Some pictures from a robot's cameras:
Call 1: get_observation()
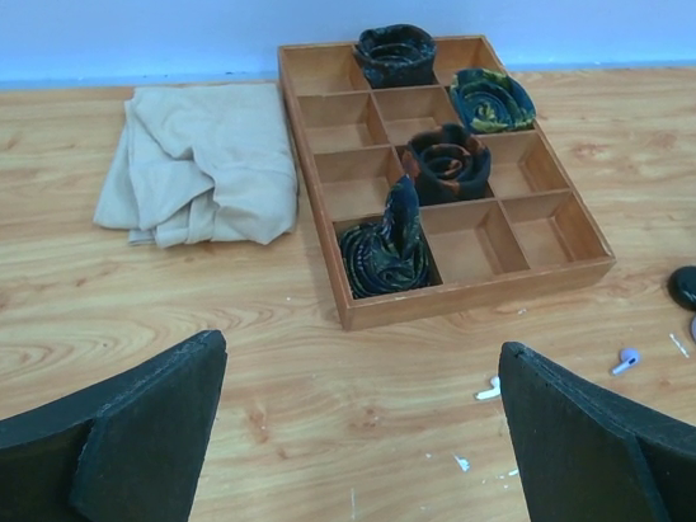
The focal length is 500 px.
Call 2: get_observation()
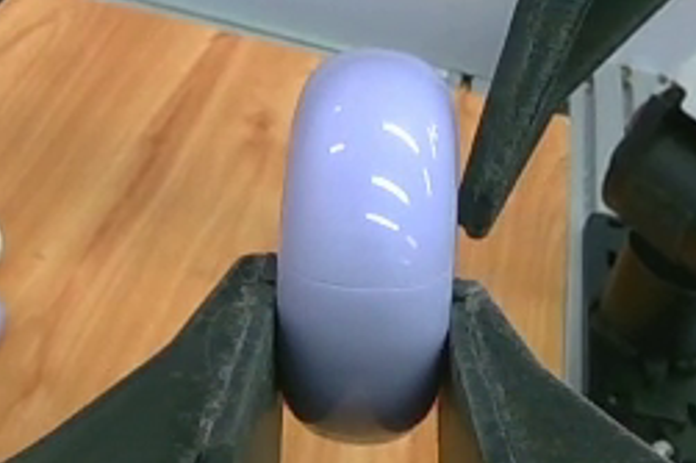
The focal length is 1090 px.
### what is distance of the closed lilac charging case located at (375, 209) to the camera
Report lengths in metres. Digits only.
0.119

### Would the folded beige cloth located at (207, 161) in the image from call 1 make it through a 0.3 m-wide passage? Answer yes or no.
yes

